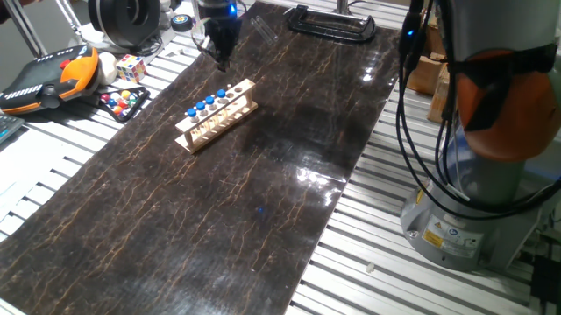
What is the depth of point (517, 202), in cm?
64.7
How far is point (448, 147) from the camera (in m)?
0.693
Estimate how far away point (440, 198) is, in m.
0.689
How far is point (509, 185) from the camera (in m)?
0.640
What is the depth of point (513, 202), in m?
0.644
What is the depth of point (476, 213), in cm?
65.4
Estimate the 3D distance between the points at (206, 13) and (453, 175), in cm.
53.5
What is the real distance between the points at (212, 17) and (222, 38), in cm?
5.7
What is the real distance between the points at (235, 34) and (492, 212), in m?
0.606
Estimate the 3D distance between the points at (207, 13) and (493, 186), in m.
0.590
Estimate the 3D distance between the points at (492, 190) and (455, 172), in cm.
6.0
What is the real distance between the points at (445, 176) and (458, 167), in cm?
2.5
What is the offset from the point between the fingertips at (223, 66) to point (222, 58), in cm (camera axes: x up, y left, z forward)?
0.9, -0.3, -4.5
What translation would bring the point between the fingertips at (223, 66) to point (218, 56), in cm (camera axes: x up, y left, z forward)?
0.8, 0.2, -6.2
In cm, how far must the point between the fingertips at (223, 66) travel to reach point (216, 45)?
6.9
